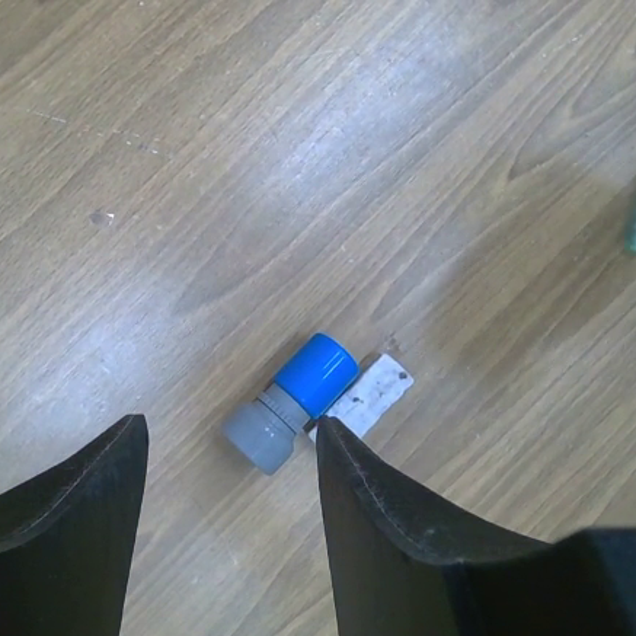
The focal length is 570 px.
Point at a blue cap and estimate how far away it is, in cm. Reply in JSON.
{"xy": [318, 374], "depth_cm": 25.0}
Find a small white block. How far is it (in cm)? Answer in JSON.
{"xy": [386, 379], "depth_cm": 26.8}
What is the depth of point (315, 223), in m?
0.28
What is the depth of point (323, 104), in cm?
27.3
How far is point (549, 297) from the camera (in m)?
0.28
